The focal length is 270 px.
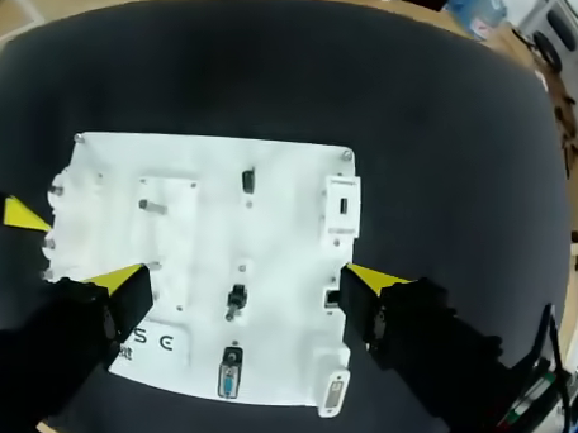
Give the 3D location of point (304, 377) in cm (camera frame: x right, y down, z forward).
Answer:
(1.9, 15.0, 21.5)

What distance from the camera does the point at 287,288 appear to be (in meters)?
0.221

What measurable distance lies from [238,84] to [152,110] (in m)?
0.094

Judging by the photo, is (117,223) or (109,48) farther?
(109,48)

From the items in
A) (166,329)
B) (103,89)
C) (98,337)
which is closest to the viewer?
(98,337)

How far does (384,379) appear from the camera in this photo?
0.224m

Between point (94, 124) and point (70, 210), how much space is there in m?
0.103

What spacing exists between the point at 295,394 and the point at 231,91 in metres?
0.302

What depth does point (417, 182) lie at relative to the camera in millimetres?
247

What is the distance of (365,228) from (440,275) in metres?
0.101

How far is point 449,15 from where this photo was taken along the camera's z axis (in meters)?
1.141

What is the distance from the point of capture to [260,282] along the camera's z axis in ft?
0.722

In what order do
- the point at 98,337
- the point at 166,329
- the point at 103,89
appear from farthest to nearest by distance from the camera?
the point at 103,89 → the point at 166,329 → the point at 98,337

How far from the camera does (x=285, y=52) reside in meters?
0.253

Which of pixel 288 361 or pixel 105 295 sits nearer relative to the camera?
pixel 105 295

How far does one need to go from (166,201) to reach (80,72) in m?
0.232

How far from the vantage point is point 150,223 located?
214 mm

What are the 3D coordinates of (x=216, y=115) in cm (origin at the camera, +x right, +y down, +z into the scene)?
(-6.9, -9.6, 23.9)

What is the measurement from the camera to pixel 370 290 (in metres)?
0.088

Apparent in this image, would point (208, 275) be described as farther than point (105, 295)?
Yes

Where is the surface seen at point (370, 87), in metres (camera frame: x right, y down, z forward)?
(0.092, -0.134, 0.256)

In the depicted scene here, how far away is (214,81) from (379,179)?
19.2cm

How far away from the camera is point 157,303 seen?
0.681ft
